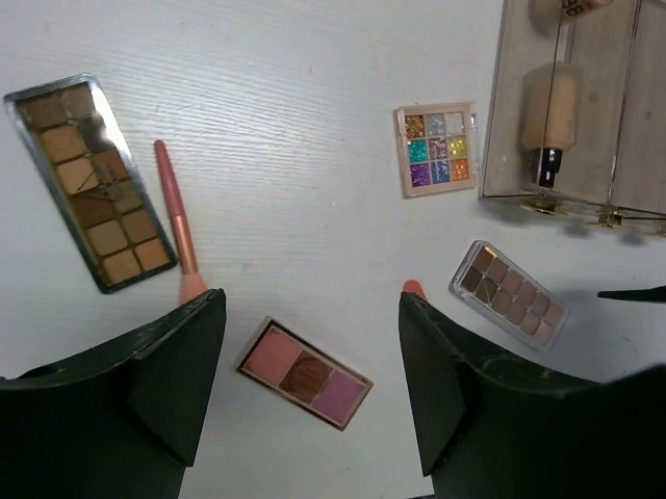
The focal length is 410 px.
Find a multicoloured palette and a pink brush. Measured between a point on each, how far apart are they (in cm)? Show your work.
Multicoloured palette: pixel (435, 150), depth ≈ 33.2 cm
Pink brush: pixel (193, 285), depth ≈ 27.9 cm
Difference across the image ≈ 20.9 cm
Depth difference = 33.2 - 27.9 = 5.3 cm
Distance = √(difference across the image² + depth difference²) = √(20.9² + 5.3²) = 21.6 cm
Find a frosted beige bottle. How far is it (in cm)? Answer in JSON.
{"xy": [552, 87], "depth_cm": 33.5}
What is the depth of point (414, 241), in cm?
34.0
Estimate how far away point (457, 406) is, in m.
0.082
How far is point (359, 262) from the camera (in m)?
0.325
